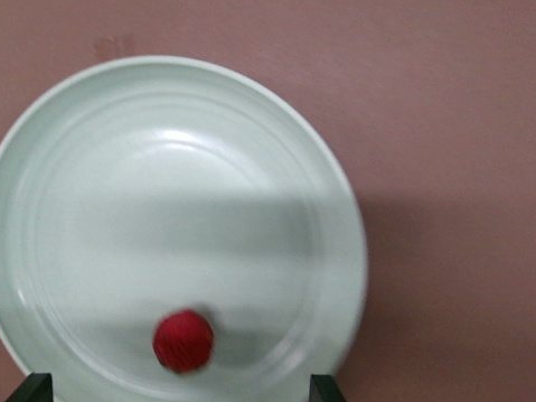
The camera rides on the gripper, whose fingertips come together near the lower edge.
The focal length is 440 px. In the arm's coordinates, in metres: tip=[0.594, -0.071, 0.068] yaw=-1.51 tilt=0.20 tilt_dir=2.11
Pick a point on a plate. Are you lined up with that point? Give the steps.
Plate: pixel (159, 186)
Where the gripper would land: (213, 312)
Error right in the picture ≈ -0.027 m
Error up in the picture ≈ 0.068 m
Picture right, in the arm's axes = (cos(yaw), sin(yaw)) = (cos(-1.51), sin(-1.51)) = (0.061, -0.998)
Picture up, in the arm's axes = (-sin(yaw), cos(yaw)) = (0.998, 0.061)
Move = error right · picture right + error up · picture up = -0.027 · (0.061, -0.998) + 0.068 · (0.998, 0.061) = (0.066, 0.031) m
Target = tip + move = (0.594, -0.071) + (0.066, 0.031) = (0.660, -0.040) m
Distance to move = √(0.066² + 0.031²) = 0.073 m
Lined up (within 0.02 m)? 0.073 ≥ 0.02, so no
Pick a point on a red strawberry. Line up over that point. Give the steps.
Red strawberry: pixel (185, 334)
Where the gripper would land: (213, 312)
Error right in the picture ≈ -0.012 m
Error up in the picture ≈ -0.006 m
Picture right, in the arm's axes = (cos(yaw), sin(yaw)) = (cos(-1.51), sin(-1.51)) = (0.061, -0.998)
Picture up, in the arm's axes = (-sin(yaw), cos(yaw)) = (0.998, 0.061)
Move = error right · picture right + error up · picture up = -0.012 · (0.061, -0.998) + (-0.006) · (0.998, 0.061) = (-0.007, 0.012) m
Target = tip + move = (0.594, -0.071) + (-0.007, 0.012) = (0.587, -0.059) m
Distance to move = √((-0.007)² + 0.012²) = 0.014 m
Lined up already (within 0.02 m)? 0.014 < 0.02, so yes
